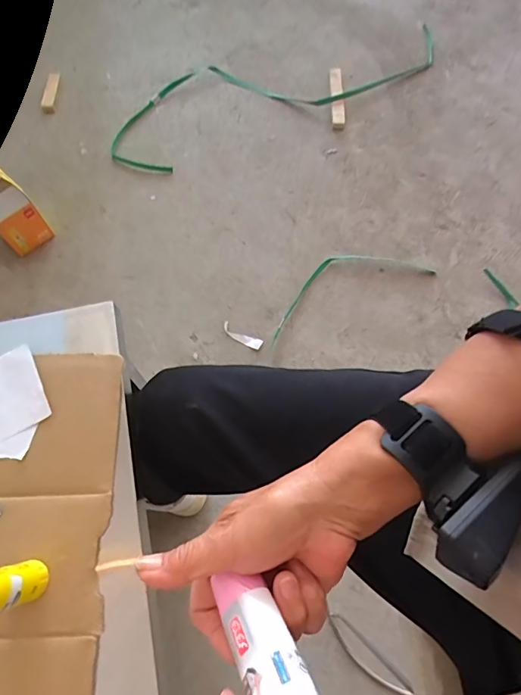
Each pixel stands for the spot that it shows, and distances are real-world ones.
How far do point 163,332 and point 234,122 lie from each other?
0.673 meters

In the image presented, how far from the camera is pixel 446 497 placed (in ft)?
0.774

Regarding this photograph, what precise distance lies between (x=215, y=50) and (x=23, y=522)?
143.8 cm

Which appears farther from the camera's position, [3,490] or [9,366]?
[9,366]

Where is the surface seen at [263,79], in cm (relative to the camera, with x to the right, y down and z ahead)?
(1.0, -80.6, 128.7)

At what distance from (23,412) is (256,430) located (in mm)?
215

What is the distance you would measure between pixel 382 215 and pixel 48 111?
965 millimetres

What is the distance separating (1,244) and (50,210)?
0.454 feet

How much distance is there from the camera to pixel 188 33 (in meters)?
1.337

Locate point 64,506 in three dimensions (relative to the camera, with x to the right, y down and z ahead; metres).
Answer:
(-0.165, 0.134, 0.362)

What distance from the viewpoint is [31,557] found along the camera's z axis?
1.131 feet

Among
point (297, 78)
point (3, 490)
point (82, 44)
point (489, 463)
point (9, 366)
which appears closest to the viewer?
point (489, 463)

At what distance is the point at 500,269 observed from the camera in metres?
0.938

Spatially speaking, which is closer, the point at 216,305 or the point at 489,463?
the point at 489,463

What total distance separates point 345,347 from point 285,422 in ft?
1.845

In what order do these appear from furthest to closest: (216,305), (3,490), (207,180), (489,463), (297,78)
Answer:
(297,78)
(207,180)
(216,305)
(3,490)
(489,463)

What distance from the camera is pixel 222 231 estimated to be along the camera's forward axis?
3.326 ft

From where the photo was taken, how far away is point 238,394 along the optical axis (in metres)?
0.378

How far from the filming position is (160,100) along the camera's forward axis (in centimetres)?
122.0

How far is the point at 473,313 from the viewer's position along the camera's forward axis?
909mm

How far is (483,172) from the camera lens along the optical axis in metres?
1.004

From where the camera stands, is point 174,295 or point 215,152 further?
point 215,152

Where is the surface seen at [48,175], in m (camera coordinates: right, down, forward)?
(-0.540, -0.440, 1.094)
